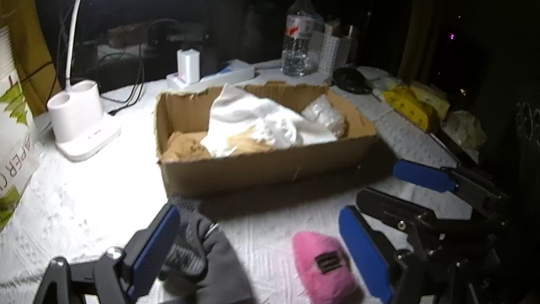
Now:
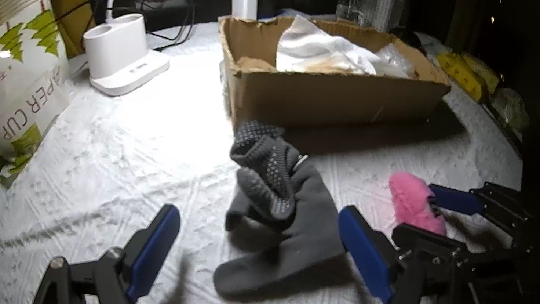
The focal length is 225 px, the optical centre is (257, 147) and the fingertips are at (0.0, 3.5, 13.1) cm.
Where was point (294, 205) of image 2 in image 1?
[205, 263]
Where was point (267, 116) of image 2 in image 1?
[192, 188]
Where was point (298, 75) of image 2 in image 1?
[209, 161]
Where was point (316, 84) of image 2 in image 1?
[228, 165]
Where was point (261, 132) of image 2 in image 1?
[182, 206]
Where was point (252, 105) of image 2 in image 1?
[177, 181]
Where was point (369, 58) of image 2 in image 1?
[293, 119]
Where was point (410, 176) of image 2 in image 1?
[313, 234]
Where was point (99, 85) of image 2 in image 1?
[63, 150]
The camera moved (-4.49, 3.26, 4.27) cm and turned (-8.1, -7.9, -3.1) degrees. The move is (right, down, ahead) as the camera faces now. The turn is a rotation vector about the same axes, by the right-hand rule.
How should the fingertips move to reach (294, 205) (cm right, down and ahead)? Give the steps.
Match in image 1: (205, 263)
Lens distortion: too large to triangulate
Depth ≈ 12.9 cm
Right of the camera = (x - centre x) * depth / focal length = (294 - 257) * 12.9 / 225 = 2.1 cm
Down from the camera = (y - centre y) * depth / focal length = (205 - 147) * 12.9 / 225 = 3.3 cm
From the fingertips = (right, down, depth) - fingertips = (2.1, 3.3, 12.9) - (0.0, 3.5, 13.1) = (2.1, -0.2, -0.2) cm
Between the fingers? maybe
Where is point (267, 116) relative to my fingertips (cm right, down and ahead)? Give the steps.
Match in image 1: (192, 188)
Lens distortion: too large to triangulate
Depth ≈ 18.5 cm
Right of the camera = (x - centre x) * depth / focal length = (267 - 257) * 18.5 / 225 = 0.8 cm
Down from the camera = (y - centre y) * depth / focal length = (116 - 147) * 18.5 / 225 = -2.5 cm
From the fingertips = (right, down, depth) - fingertips = (0.8, -2.5, 18.5) - (0.0, 3.5, 13.1) = (0.8, -6.0, 5.4) cm
Between the fingers? no
